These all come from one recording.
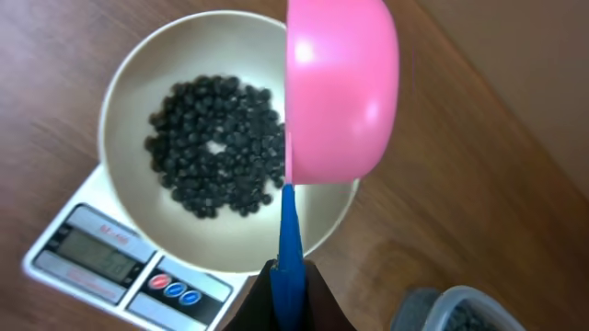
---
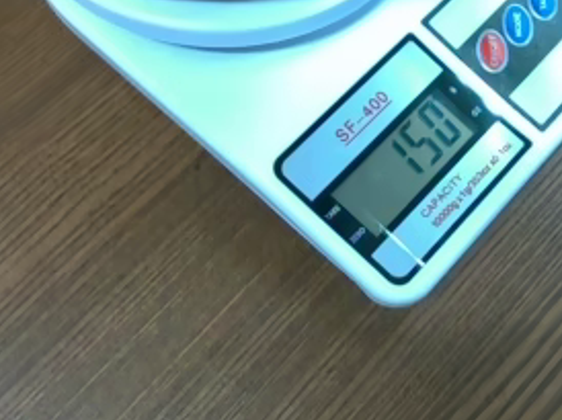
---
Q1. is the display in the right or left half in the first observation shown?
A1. left

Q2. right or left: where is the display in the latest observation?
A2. right

